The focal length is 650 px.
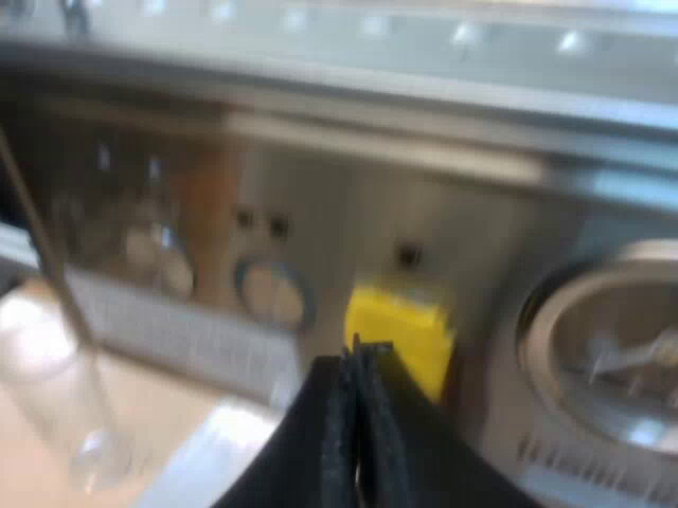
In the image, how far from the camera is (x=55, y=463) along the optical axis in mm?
431

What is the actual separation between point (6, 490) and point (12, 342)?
117 millimetres

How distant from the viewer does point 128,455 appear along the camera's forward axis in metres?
0.43

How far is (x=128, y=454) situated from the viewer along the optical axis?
42.9cm

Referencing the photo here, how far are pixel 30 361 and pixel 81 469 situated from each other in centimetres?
8.2

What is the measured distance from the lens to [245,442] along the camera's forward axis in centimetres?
37.4

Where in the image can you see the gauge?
(604, 349)

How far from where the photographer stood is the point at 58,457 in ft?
1.43

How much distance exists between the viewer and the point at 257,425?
38.3cm

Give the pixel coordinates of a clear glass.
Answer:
[64, 413]

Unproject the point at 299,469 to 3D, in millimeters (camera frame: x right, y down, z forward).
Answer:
(-6, 26, 83)

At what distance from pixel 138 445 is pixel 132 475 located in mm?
24

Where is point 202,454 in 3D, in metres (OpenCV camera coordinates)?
(-0.083, 0.108, 0.371)

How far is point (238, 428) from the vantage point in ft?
1.26

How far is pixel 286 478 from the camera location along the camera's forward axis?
82mm
